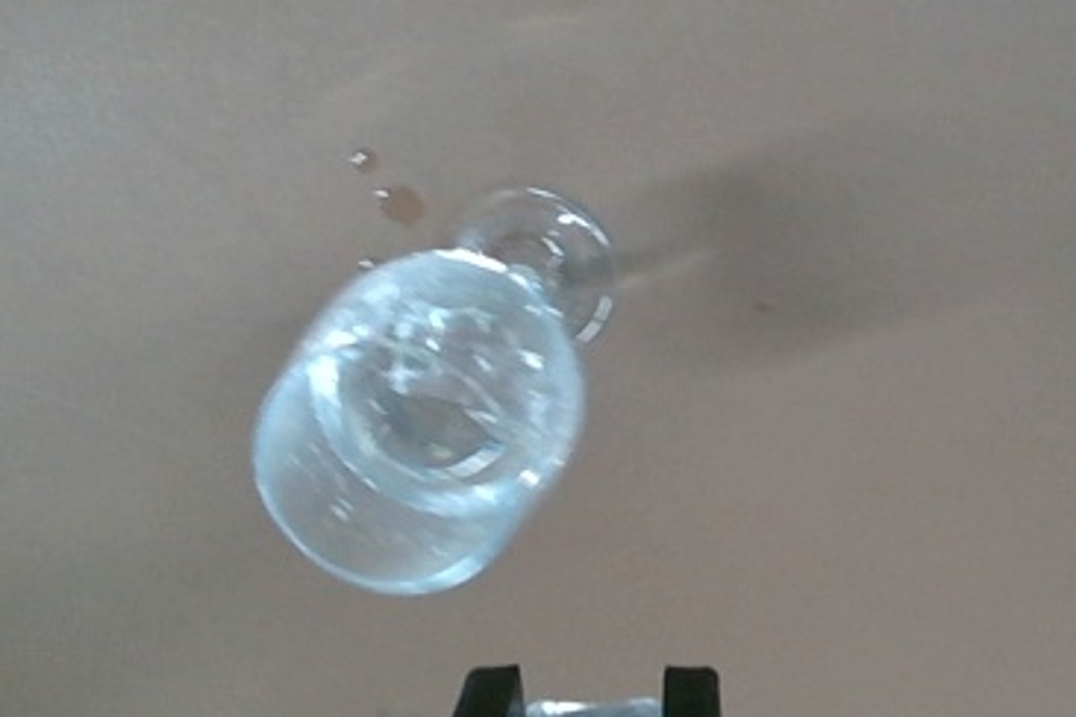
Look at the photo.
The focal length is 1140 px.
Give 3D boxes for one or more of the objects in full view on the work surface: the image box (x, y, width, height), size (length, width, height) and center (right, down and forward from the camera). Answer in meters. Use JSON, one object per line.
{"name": "clear wine glass", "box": [253, 188, 361, 406], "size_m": [0.075, 0.074, 0.183], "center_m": [-0.018, -0.006, 0.373]}

